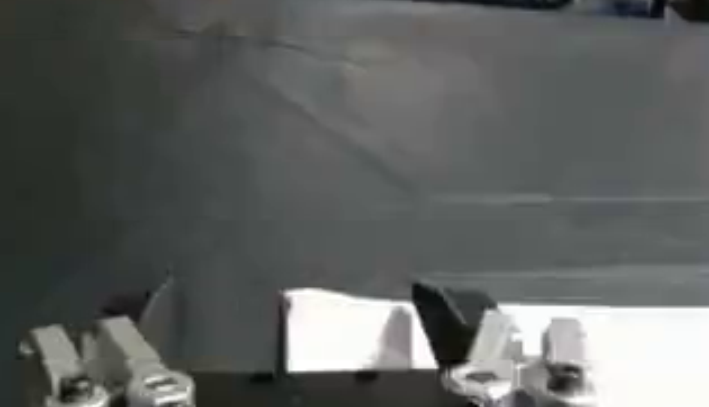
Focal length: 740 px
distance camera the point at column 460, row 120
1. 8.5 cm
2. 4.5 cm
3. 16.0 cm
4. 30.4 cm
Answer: 4
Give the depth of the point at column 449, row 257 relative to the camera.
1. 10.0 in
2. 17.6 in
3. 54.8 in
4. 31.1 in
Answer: 1
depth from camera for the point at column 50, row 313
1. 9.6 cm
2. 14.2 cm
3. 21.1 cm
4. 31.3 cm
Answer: 3
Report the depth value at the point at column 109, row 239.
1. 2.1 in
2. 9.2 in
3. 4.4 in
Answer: 2
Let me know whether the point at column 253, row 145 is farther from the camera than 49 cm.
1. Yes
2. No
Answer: 2
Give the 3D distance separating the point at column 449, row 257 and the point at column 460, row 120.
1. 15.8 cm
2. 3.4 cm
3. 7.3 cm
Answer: 3
